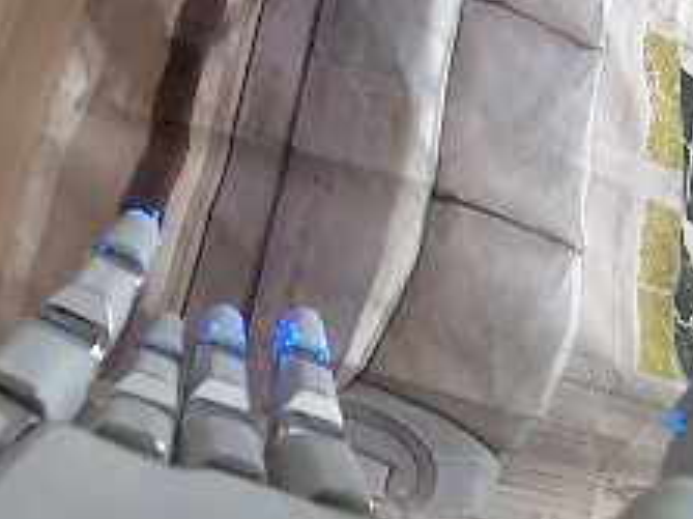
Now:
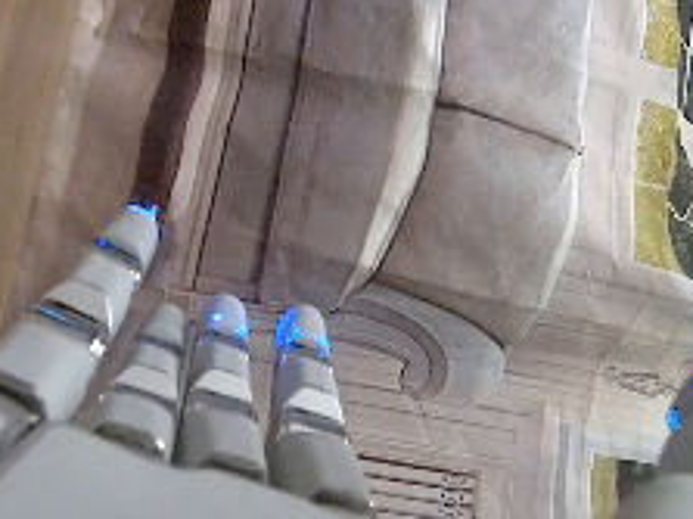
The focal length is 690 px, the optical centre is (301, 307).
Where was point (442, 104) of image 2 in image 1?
[439, 196]
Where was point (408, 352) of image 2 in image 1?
[396, 457]
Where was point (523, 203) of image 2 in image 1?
[522, 304]
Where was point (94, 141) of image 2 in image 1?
[67, 217]
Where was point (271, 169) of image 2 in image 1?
[255, 256]
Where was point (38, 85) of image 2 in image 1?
[6, 158]
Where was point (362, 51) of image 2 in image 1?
[356, 137]
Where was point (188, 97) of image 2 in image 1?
[170, 174]
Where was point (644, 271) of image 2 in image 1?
[649, 382]
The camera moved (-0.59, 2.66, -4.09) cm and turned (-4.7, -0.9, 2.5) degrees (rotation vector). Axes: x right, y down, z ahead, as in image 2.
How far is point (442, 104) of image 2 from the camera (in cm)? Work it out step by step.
Match in image 1: (439, 196)
Lens distortion: small, but non-square pixels can throw off triangulation
Depth by eye ~ 57.6 cm
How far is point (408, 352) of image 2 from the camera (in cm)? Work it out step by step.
Match in image 1: (396, 457)
Lens distortion: small, but non-square pixels can throw off triangulation
Depth by eye ~ 62.1 cm
